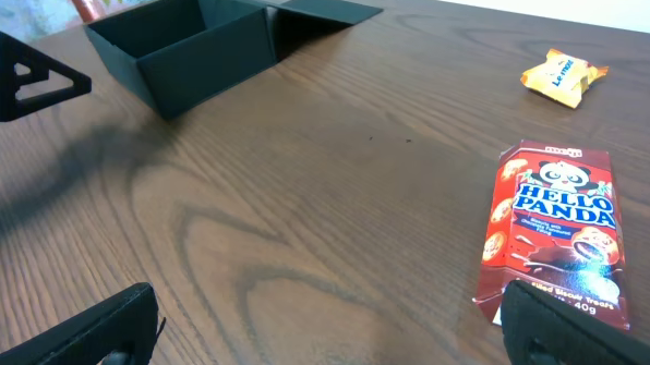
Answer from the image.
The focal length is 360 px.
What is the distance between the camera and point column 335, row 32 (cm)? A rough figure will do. 57 cm
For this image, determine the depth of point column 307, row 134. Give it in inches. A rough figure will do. 15 in
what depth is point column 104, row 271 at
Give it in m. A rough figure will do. 0.28 m
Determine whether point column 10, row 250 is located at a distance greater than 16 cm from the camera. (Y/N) Y
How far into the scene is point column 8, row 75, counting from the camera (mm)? 264 mm
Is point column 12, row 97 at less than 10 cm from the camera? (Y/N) N
